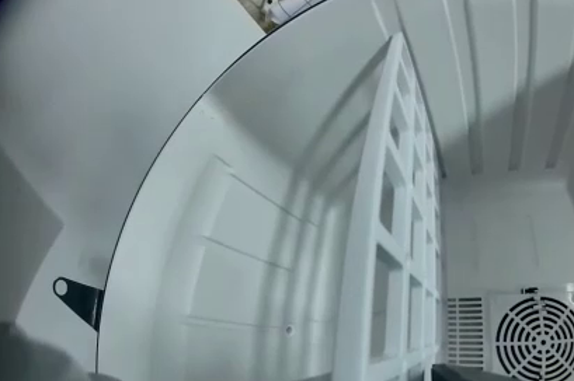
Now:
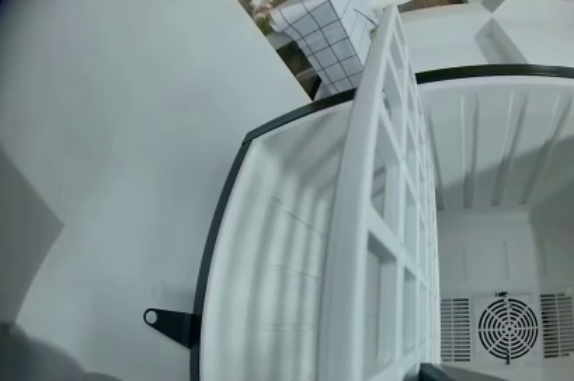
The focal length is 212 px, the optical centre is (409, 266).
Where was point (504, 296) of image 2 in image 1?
[534, 293]
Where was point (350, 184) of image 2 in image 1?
moved
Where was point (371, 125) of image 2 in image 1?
moved
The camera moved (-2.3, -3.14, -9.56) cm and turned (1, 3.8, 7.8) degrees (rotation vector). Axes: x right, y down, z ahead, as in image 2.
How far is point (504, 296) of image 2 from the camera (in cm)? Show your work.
Match in image 1: (534, 293)
Lens distortion: too large to triangulate
Depth ≈ 27.6 cm
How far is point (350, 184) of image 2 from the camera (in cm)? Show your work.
Match in image 1: it moved, so can't triangulate
Depth ≈ 5.9 cm
